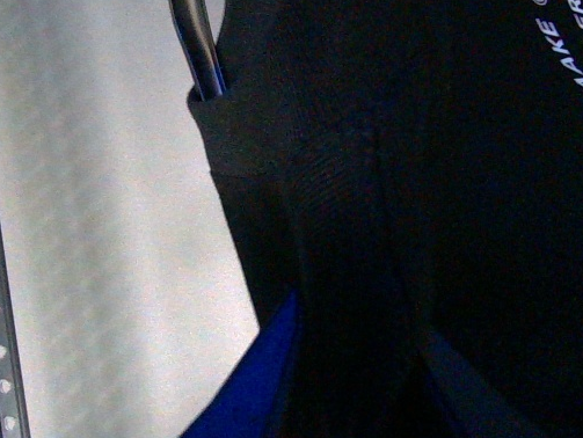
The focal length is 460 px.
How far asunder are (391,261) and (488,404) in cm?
2.4

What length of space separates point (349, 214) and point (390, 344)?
2.1 centimetres

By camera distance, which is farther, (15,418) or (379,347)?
(15,418)

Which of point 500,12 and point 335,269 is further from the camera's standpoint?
point 500,12

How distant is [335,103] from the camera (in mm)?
81

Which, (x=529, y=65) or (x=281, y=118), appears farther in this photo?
(x=529, y=65)

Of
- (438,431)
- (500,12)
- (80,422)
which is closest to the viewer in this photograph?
(438,431)

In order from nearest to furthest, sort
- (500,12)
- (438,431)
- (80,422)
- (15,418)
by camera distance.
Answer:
(438,431) → (500,12) → (15,418) → (80,422)

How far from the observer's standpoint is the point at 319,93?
0.271 feet

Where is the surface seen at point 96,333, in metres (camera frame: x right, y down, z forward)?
(-0.462, 0.271, 1.097)

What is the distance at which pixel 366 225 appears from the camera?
73mm

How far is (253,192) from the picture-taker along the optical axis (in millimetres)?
114

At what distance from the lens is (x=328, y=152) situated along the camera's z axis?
3.04 inches

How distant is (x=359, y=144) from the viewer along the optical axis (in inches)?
2.99

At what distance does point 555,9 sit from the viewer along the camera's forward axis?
0.762 feet

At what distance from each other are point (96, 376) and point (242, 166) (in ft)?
3.735

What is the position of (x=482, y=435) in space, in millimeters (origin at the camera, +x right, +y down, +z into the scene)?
(25, 29, 61)

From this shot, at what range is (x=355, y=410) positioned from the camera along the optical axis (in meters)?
0.076

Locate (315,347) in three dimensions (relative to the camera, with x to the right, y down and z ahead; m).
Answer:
(0.004, 0.022, 0.079)

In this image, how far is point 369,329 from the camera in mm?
74

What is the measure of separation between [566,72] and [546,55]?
0.013 meters

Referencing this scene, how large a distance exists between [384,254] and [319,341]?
19 mm
